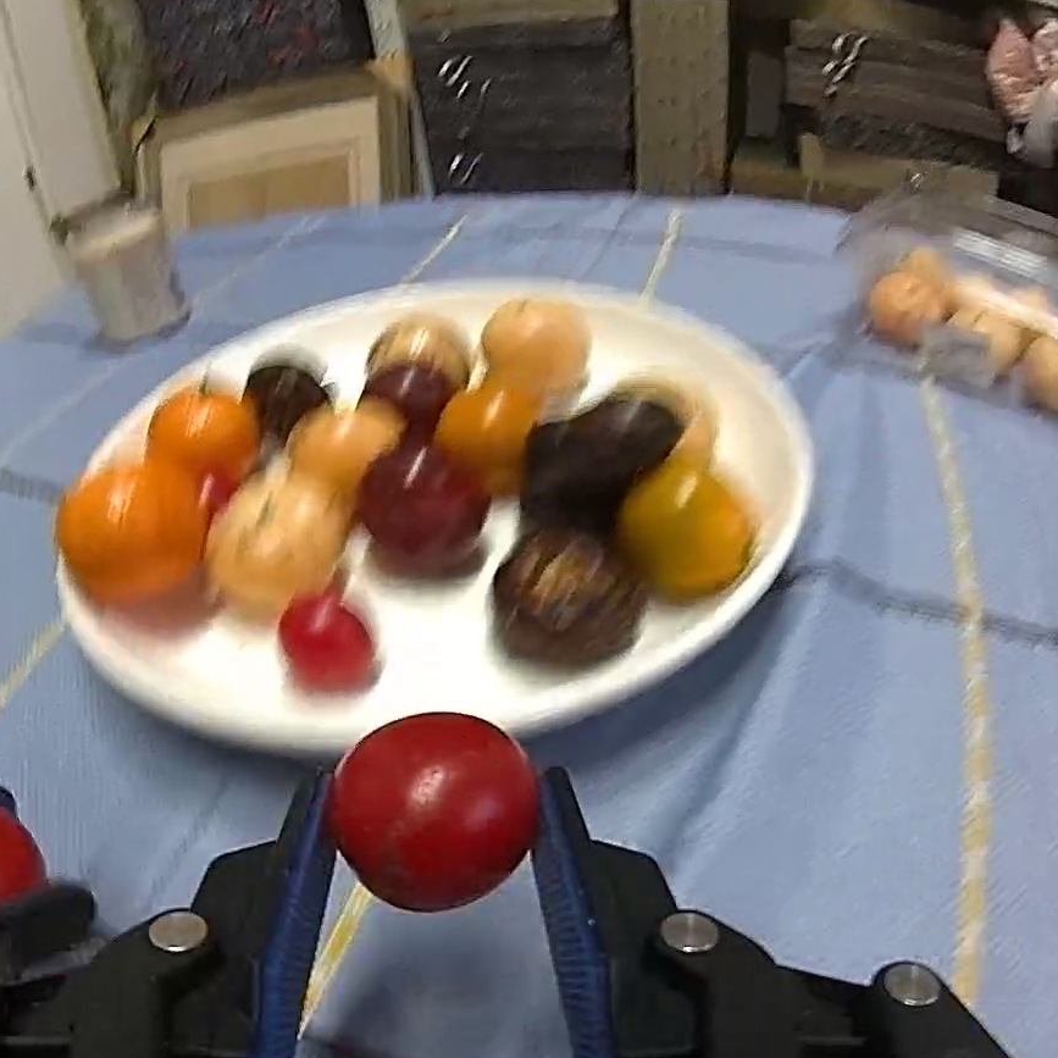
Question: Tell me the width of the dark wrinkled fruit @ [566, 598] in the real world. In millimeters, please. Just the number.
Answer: 40

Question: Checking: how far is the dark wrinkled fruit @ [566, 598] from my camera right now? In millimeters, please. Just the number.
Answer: 191

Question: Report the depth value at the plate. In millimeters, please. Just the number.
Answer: 209

